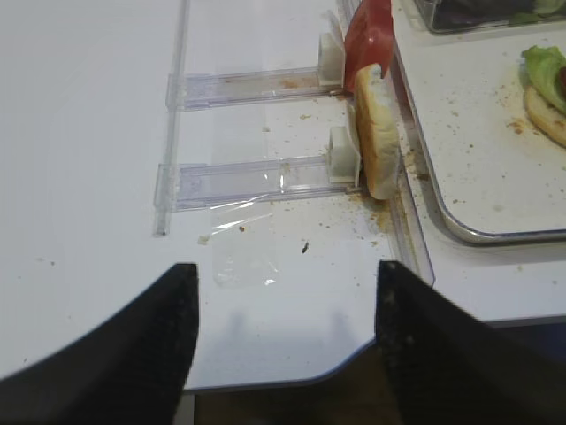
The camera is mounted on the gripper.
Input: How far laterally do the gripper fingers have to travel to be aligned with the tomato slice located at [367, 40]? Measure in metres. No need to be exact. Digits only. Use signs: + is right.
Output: 0.06
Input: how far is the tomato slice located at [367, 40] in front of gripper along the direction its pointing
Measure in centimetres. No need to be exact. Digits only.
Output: 24
